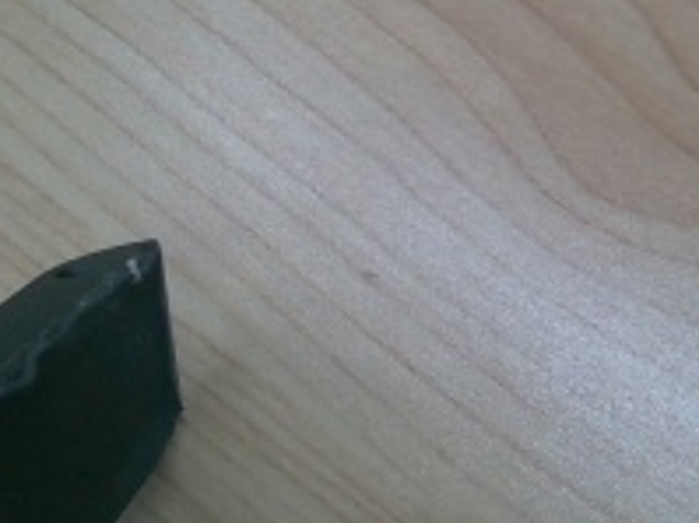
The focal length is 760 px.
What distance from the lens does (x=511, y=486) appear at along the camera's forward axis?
94 mm

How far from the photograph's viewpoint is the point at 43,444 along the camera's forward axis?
0.230 feet

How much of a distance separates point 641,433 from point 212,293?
6.1 centimetres

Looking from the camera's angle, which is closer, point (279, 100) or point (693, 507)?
point (693, 507)

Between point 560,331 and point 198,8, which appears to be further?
point 198,8

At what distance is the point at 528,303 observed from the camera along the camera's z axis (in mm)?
102

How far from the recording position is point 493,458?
0.314ft

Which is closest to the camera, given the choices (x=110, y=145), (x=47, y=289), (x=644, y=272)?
(x=47, y=289)

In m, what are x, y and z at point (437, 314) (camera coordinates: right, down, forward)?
(0.012, 0.007, 0.104)

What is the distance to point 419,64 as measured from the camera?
0.119 metres

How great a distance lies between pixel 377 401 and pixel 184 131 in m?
0.052

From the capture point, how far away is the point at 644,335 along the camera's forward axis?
98mm

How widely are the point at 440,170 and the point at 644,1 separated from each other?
0.046m

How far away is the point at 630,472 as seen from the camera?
0.092 m

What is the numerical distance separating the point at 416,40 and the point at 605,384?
0.202ft

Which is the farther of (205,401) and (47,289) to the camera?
(205,401)

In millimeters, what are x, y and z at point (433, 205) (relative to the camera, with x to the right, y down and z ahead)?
(12, -8, 110)

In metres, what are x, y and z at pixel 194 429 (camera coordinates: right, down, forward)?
(-0.019, 0.022, 0.104)

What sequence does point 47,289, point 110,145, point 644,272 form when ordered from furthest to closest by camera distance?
point 110,145
point 644,272
point 47,289

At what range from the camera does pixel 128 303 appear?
82 millimetres

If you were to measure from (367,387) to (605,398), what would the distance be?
31mm

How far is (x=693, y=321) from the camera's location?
0.319 feet
